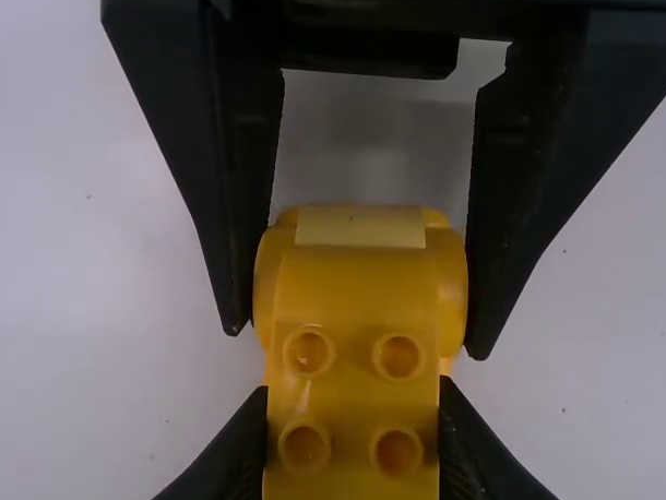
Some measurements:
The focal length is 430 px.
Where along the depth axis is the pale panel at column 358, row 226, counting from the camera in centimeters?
10 centimetres from the camera.
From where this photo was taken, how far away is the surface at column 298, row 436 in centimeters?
About 8 centimetres.
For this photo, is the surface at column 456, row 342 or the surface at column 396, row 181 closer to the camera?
Closer: the surface at column 456, row 342
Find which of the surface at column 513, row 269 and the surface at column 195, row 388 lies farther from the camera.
The surface at column 195, row 388 is the farther one.
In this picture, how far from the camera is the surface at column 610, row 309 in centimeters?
It's about 13 centimetres away.
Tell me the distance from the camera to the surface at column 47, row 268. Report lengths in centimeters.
It's roughly 15 centimetres from the lens.
